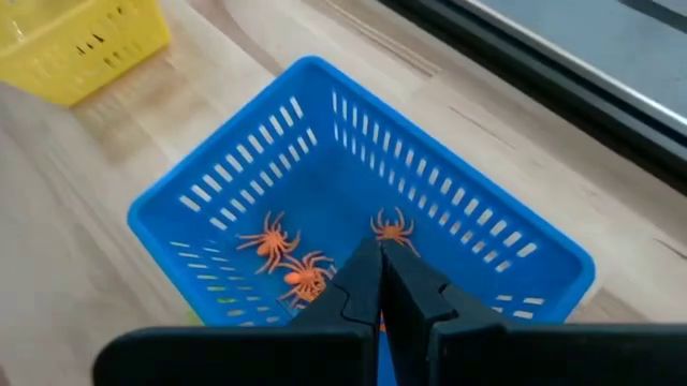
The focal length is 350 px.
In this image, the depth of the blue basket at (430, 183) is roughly 6 inches.
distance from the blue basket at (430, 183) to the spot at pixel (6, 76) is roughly 10 inches
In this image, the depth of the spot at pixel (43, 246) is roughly 8 inches.
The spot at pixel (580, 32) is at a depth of 9 inches.
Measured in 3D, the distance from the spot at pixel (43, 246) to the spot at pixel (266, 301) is 6 inches.
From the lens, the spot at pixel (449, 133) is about 8 inches away.
